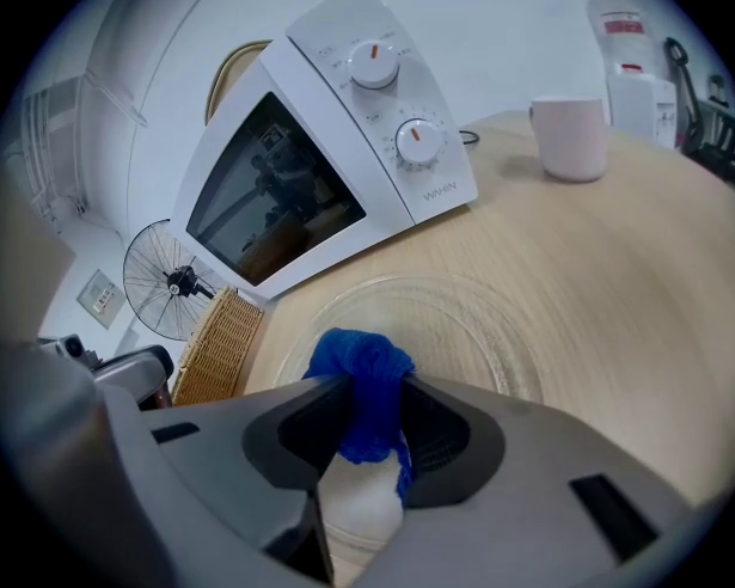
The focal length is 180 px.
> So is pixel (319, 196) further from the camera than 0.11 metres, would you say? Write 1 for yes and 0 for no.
1
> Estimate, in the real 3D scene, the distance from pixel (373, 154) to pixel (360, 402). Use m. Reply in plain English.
Straight-line distance, pixel (373, 154) to pixel (360, 402): 0.201 metres.
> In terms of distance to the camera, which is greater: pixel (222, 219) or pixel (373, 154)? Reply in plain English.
Of pixel (222, 219) and pixel (373, 154), the one sitting further away is pixel (222, 219).
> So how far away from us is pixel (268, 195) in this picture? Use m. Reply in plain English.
Relative to the camera, pixel (268, 195) sits at a depth of 0.190 metres.
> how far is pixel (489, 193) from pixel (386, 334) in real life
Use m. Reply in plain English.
Measured in 3D, the distance from pixel (386, 334) to pixel (489, 193) is 0.218 metres.
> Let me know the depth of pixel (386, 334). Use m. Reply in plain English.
The distance between the camera and pixel (386, 334) comes out to 0.157 metres.
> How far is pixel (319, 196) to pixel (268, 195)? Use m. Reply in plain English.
From pixel (319, 196) to pixel (268, 195) it is 0.067 metres.
